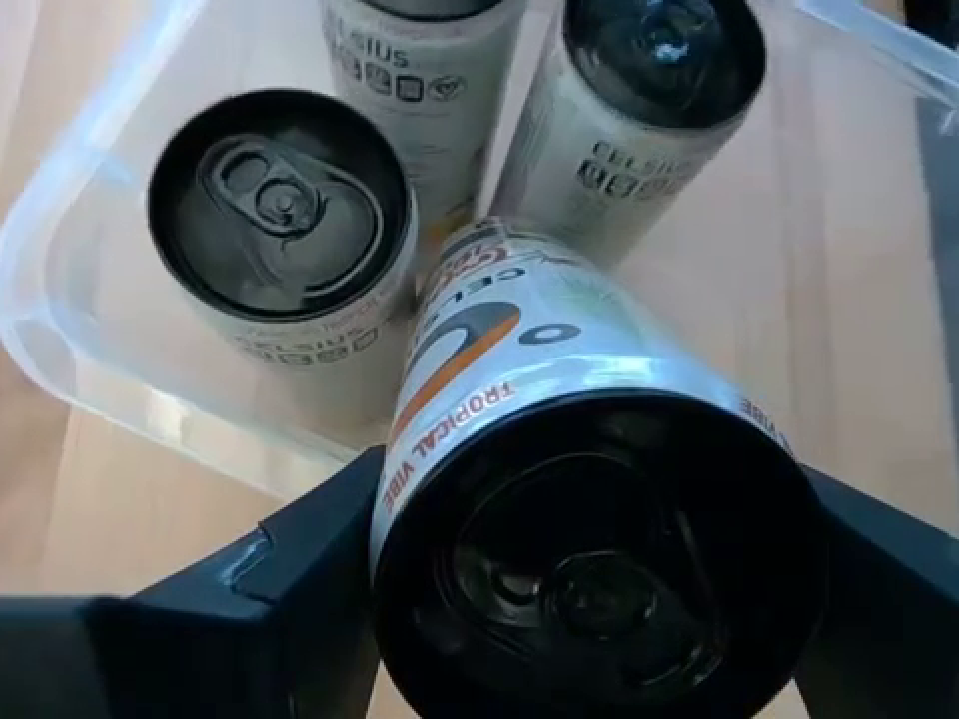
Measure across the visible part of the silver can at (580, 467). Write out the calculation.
Physical size: about 5.1 cm
Edge pixels: (384, 467), (798, 467)
Size in the image = 798 - 384 = 414 px
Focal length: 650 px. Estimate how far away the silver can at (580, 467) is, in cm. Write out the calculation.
Distance from the camera = focal length * physical size / size in the image = 650 * 5.1 / 414 = 8.0 cm
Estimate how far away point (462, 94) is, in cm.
18.3
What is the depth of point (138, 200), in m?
0.292
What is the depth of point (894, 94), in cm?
37.5
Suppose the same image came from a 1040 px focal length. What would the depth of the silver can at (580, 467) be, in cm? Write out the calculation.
Distance from the camera = focal length * physical size / size in the image = 1040 * 5.1 / 414 = 12.8 cm
